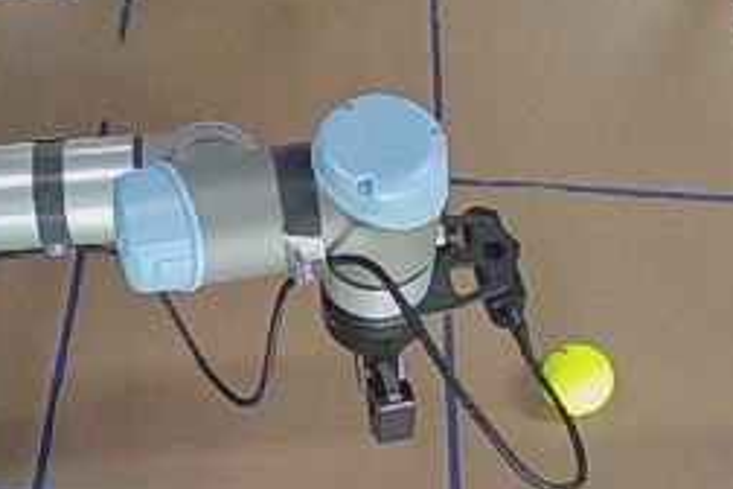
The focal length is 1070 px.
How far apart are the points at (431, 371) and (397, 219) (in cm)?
53.5
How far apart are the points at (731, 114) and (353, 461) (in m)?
0.65
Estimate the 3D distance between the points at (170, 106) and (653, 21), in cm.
63.2
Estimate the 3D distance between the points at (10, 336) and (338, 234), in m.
0.60
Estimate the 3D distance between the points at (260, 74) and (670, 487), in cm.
65.4
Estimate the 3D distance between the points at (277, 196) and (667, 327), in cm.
68.9
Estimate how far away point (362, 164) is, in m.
0.59
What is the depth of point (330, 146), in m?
0.59
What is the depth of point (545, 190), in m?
1.23
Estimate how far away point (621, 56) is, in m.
1.35
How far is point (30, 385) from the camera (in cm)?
108.9
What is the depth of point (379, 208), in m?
0.59
